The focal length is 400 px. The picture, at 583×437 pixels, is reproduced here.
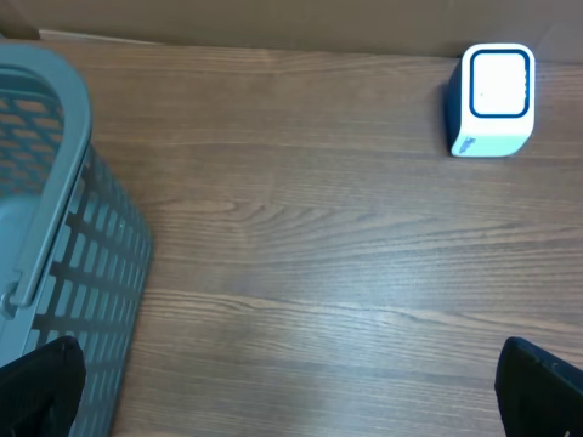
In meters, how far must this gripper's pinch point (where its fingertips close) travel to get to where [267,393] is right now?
0.401

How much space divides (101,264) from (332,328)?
0.273m

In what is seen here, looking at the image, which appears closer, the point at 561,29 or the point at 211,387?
the point at 211,387

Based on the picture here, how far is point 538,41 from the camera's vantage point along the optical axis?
56.0 centimetres

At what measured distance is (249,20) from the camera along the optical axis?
579 millimetres

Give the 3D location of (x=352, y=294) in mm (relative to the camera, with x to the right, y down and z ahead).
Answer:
(76, 94, 492)

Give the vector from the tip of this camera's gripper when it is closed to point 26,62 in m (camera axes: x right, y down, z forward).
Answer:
(-0.187, -0.146, 0.180)

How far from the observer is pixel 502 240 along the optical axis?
20.00 inches

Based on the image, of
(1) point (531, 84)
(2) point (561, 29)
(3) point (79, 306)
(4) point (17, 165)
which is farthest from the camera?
(2) point (561, 29)

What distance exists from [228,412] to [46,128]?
355 millimetres

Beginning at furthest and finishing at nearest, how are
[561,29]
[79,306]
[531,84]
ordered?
1. [561,29]
2. [531,84]
3. [79,306]

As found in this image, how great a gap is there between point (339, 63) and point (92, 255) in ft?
1.486

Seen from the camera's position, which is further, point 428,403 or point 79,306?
point 428,403

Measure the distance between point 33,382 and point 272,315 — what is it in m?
0.420

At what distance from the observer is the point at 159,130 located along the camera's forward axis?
0.573m

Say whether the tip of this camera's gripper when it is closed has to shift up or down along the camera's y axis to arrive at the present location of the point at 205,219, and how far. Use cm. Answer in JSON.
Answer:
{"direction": "up", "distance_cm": 3.3}

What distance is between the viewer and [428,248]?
1.665 ft

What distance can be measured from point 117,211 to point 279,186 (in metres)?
0.233

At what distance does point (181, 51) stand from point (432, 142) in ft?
1.338

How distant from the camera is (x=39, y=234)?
23.7 cm

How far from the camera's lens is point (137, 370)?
46.9 cm

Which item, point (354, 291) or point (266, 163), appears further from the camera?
point (266, 163)

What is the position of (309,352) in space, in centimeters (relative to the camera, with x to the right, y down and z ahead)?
(2.1, 16.0, 47.1)

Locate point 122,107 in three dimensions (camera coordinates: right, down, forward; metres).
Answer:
(-0.256, -0.168, 0.588)

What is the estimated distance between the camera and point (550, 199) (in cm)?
52.4

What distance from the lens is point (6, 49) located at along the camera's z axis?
0.916ft

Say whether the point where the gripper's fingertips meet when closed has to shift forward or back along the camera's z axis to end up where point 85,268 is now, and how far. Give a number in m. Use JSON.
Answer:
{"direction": "forward", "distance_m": 0.215}
